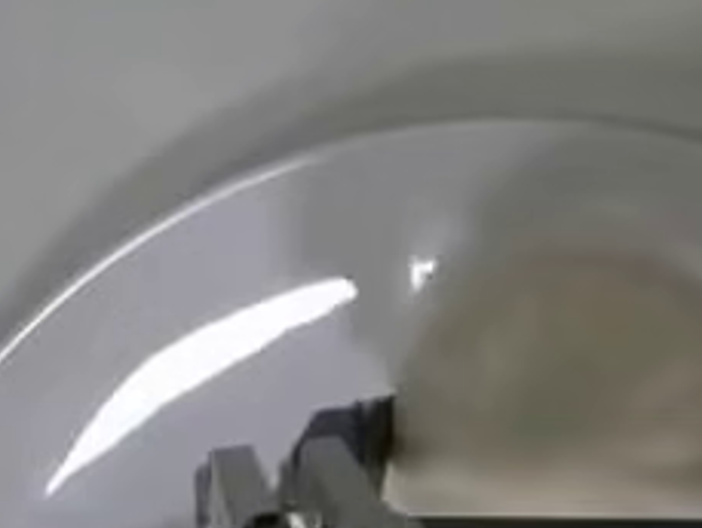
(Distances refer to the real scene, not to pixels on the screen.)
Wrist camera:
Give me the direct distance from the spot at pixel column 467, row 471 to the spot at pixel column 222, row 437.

2.6 inches

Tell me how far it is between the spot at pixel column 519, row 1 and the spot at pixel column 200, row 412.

5.0 inches

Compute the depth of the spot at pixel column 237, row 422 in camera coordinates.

9.9 inches

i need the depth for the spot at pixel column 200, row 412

9.9 inches

